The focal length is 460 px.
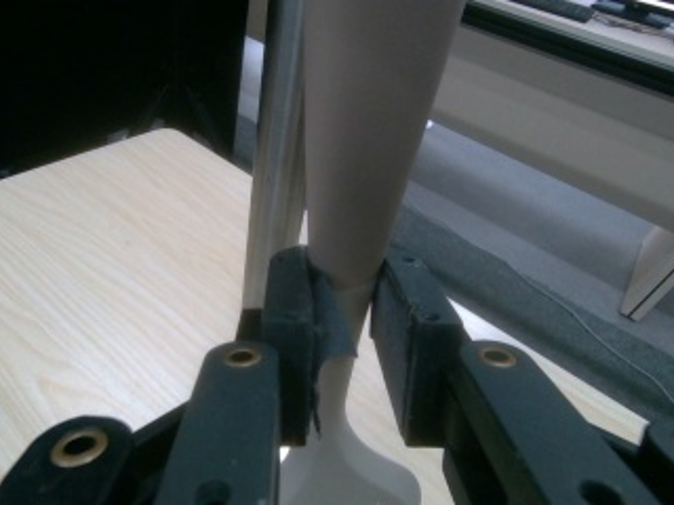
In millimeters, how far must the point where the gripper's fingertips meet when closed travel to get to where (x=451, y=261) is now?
1504

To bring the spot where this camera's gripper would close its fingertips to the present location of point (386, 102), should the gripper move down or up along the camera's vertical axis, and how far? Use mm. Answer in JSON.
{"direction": "up", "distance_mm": 31}

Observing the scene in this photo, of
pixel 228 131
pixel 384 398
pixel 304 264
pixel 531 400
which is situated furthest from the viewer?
pixel 228 131

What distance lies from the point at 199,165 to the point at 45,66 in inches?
22.95

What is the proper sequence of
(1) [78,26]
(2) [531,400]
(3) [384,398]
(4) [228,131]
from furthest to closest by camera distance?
1. (4) [228,131]
2. (1) [78,26]
3. (3) [384,398]
4. (2) [531,400]

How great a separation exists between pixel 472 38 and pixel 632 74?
16.80 inches

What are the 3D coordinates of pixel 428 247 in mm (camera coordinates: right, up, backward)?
(309, 18, -1603)

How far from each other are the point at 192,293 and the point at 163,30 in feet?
3.073

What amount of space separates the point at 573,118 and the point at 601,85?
0.102m

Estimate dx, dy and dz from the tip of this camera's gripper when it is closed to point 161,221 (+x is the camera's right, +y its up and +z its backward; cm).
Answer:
(-20.0, 4.3, -39.3)

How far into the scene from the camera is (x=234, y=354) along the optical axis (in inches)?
2.81

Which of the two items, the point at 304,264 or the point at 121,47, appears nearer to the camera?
the point at 304,264

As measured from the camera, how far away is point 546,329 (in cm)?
143.1

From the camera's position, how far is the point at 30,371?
13.71 inches

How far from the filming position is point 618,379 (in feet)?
4.402

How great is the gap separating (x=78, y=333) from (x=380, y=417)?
273mm

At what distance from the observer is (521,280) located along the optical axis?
5.165 ft

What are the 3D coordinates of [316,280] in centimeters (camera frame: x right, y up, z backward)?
(-0.4, -0.6, -9.7)

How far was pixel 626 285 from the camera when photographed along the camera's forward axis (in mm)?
1674

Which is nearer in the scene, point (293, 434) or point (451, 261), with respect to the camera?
point (293, 434)

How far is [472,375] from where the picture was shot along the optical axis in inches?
2.71

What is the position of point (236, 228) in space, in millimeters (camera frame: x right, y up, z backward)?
(-118, 28, -527)

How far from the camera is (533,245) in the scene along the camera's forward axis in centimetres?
173.6

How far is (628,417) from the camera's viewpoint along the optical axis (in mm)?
457

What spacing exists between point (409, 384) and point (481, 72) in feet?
4.759

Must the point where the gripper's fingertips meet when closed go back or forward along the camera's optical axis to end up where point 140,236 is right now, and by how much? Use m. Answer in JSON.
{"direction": "forward", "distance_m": 0.369}

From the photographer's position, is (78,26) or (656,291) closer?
(78,26)
